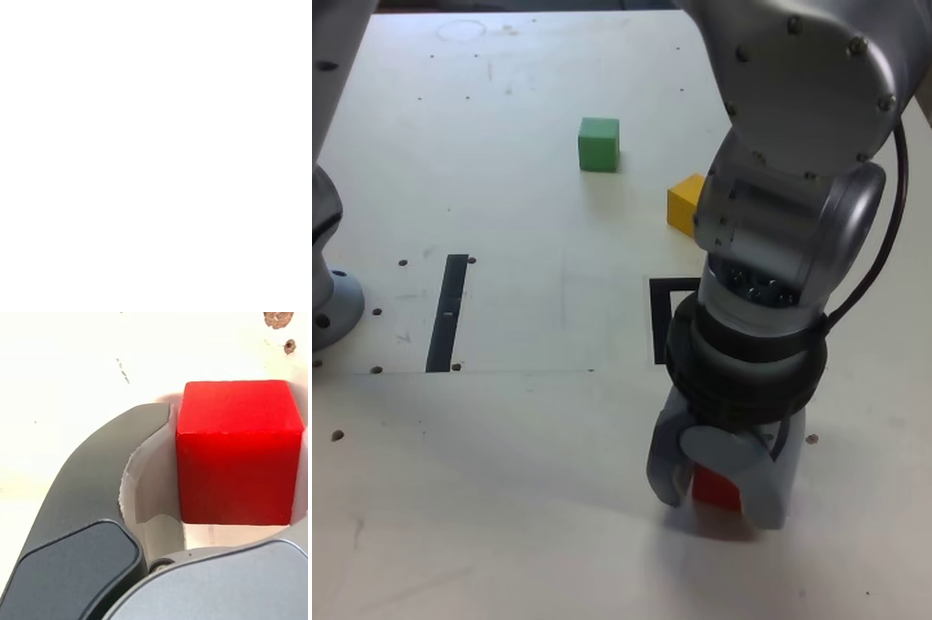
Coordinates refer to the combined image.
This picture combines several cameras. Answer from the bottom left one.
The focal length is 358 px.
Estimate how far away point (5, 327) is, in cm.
13.6
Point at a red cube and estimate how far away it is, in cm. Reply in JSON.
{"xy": [237, 449], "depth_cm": 10.4}
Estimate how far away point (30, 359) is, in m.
0.142
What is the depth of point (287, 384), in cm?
12.4
